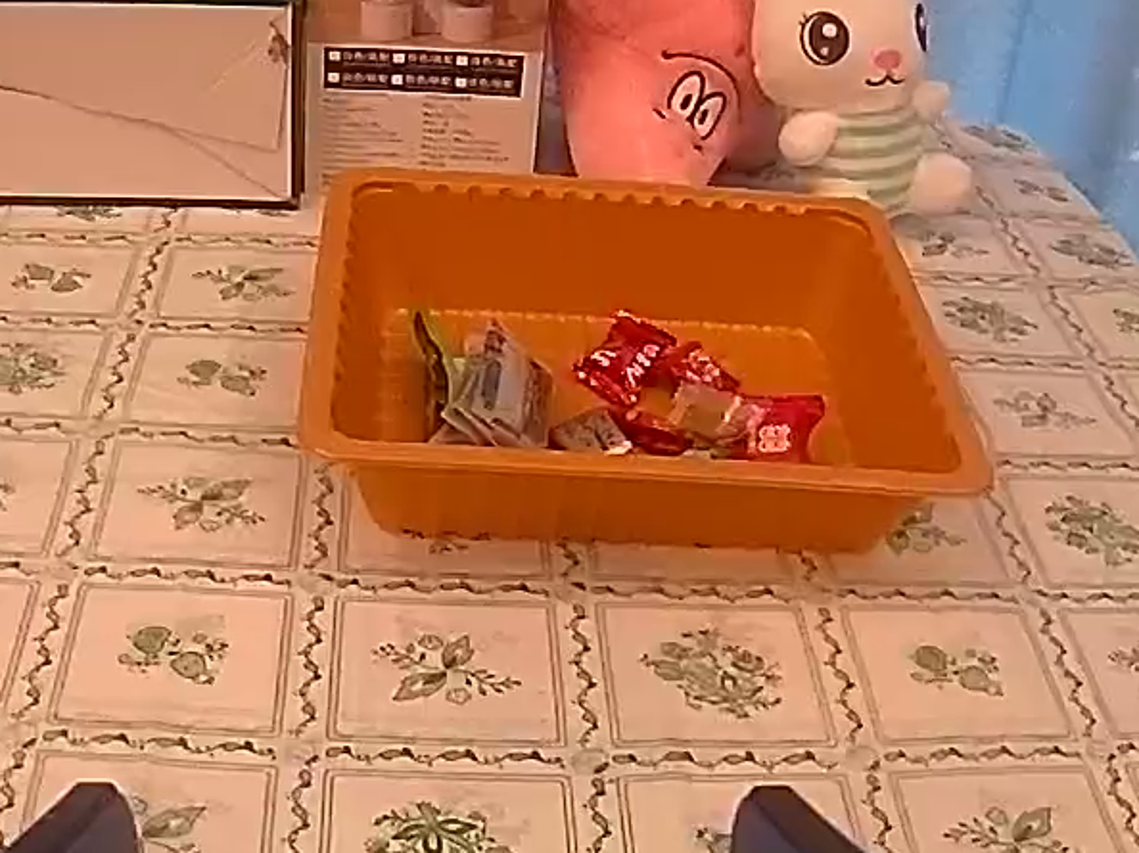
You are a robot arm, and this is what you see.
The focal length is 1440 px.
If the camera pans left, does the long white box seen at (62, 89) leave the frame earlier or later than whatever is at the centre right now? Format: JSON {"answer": "later"}
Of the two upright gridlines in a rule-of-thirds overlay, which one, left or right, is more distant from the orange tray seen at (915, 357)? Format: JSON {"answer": "left"}
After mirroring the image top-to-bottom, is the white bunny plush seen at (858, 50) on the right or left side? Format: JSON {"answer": "right"}
